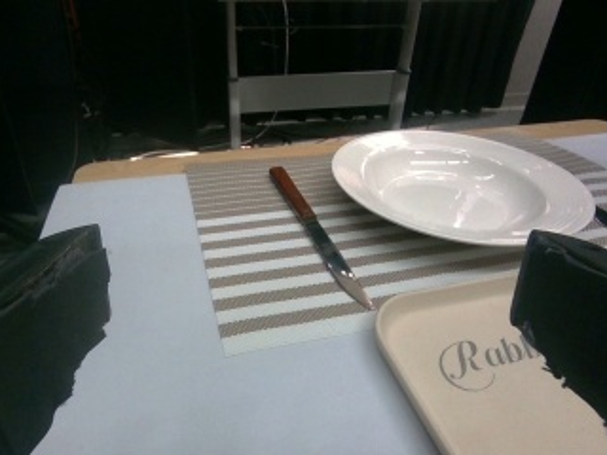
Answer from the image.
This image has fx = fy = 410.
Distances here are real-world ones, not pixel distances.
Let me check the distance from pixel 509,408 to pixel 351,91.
5.7 ft
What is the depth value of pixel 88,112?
5.2 ft
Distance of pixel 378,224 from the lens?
1.2 ft
